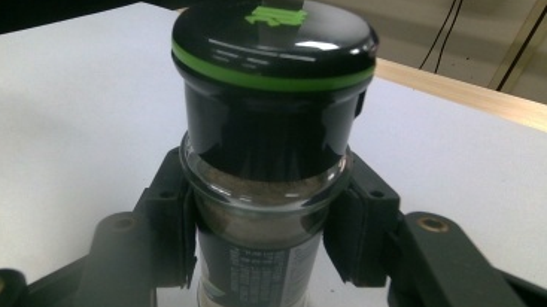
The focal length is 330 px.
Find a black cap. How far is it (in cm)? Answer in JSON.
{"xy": [273, 55], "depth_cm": 4.6}
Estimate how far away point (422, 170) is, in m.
0.193
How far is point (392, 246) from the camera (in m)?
0.068
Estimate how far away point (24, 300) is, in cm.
5.4
